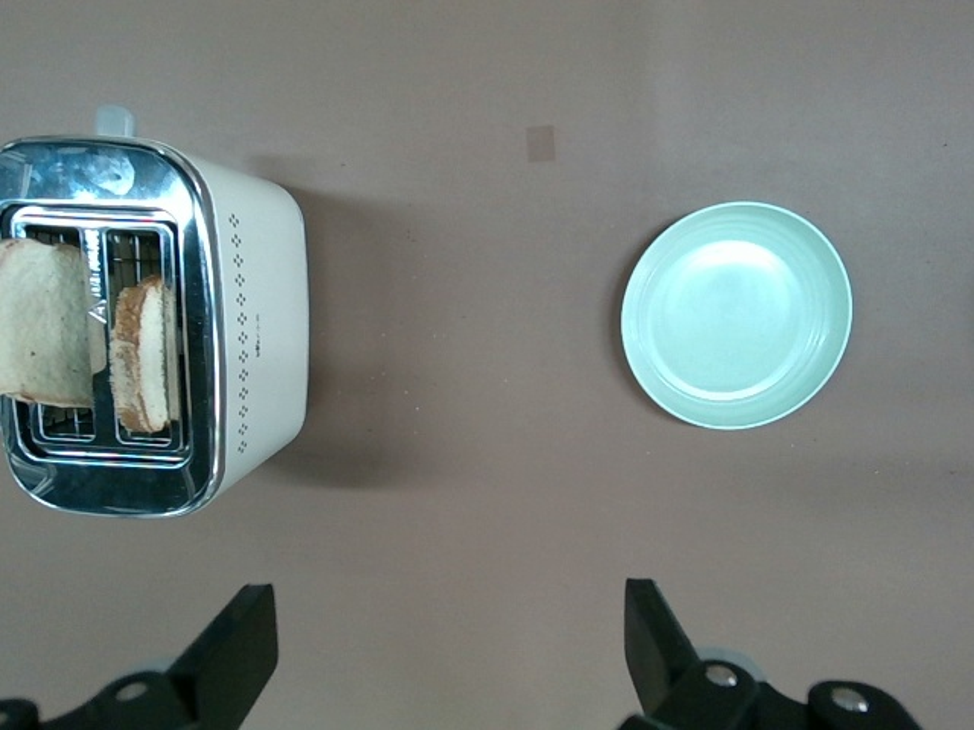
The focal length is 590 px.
Moving the toaster which way, left or right, would make it more off-centre in the picture?

left

Nudging the toaster so it sits further from the image's vertical centre line means moving it which way, right or left?

left

